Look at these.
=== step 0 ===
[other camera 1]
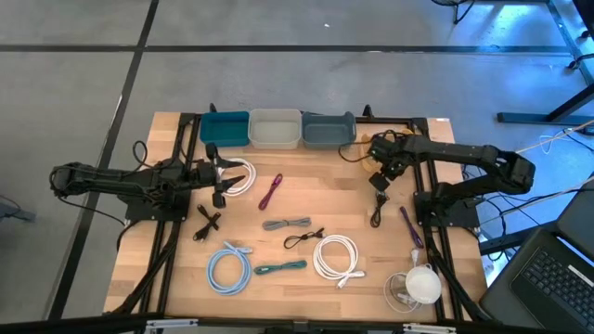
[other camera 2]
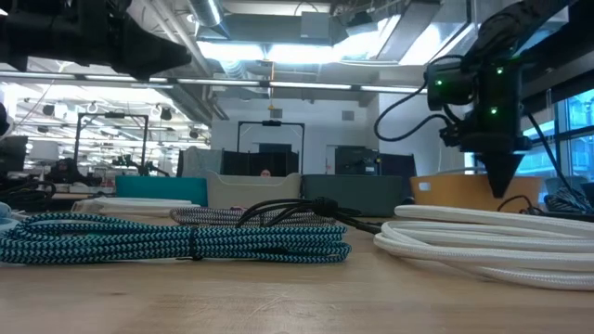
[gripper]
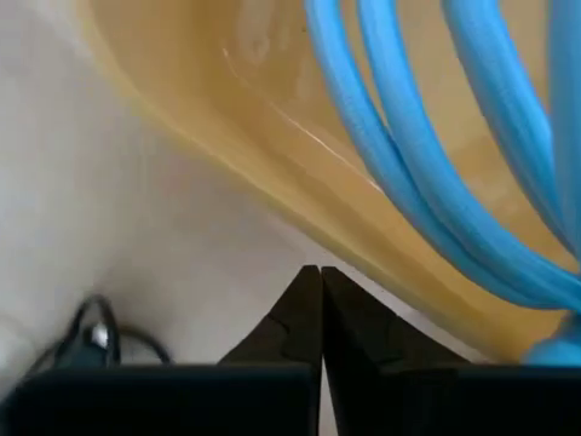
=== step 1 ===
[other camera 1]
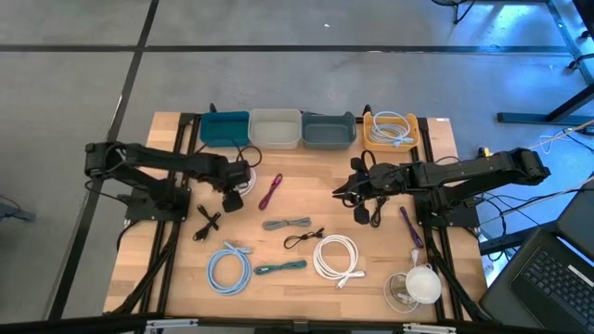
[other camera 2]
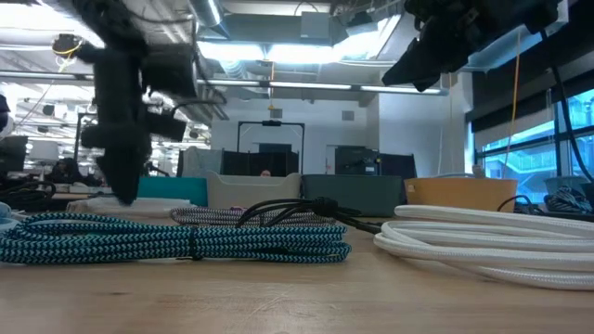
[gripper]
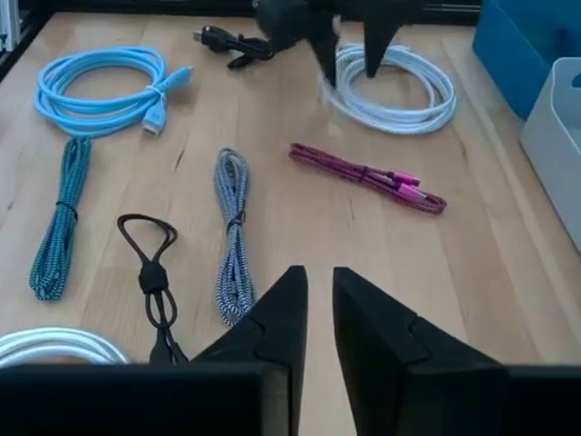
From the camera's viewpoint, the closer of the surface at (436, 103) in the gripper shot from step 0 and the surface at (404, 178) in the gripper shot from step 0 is the surface at (404, 178) in the gripper shot from step 0.
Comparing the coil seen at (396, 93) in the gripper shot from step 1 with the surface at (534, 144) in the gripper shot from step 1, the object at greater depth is the coil seen at (396, 93) in the gripper shot from step 1.
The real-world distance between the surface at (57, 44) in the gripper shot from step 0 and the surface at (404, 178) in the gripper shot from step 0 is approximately 116 millimeters.
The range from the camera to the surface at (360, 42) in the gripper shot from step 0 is 136 millimeters.
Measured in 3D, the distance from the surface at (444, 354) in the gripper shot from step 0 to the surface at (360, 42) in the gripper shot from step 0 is 111 millimeters.
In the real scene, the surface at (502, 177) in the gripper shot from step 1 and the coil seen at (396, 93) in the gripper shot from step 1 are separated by 155 millimeters, point to point.
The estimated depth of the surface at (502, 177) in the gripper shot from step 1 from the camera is 386 millimeters.
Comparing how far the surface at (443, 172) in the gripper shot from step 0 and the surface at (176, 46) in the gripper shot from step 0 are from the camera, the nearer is the surface at (443, 172) in the gripper shot from step 0.
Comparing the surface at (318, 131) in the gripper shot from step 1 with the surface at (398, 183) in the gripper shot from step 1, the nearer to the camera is the surface at (398, 183) in the gripper shot from step 1.
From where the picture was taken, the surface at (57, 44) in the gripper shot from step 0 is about 123 millimeters away.
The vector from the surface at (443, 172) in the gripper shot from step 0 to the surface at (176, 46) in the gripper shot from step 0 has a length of 95 millimeters.
